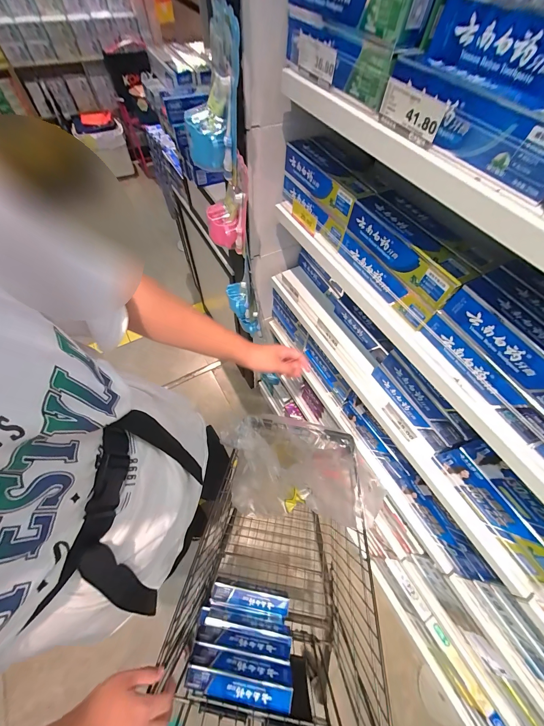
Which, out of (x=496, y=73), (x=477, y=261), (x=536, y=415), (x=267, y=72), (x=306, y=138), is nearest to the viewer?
(x=496, y=73)

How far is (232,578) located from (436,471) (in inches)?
26.56

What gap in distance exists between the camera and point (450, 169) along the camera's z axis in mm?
305

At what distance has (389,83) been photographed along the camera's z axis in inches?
12.76

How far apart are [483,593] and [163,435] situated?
785 millimetres

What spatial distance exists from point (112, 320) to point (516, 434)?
58.9cm

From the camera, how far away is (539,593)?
1.508 ft

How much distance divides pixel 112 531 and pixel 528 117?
1.927 feet

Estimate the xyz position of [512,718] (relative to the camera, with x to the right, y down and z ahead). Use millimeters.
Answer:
(636, 938, 709)

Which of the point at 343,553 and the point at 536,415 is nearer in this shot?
the point at 536,415

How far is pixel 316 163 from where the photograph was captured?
52.2 centimetres

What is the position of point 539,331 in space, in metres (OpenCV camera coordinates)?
(0.334, -0.040, 0.336)

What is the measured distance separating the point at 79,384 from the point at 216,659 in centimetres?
68.3

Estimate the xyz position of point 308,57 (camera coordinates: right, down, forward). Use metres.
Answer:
(0.055, -0.469, 0.411)

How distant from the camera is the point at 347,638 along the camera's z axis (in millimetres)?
636

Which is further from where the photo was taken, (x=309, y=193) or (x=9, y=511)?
(x=309, y=193)

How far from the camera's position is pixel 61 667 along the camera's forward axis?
0.982m

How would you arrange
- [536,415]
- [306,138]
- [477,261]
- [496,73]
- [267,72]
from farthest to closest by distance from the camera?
[306,138] → [267,72] → [477,261] → [536,415] → [496,73]

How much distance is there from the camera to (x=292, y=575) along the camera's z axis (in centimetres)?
81.7

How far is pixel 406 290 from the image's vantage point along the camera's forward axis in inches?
17.73

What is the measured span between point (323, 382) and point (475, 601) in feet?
2.088

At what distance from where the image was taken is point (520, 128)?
25.5 cm

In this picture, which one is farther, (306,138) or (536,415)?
(306,138)
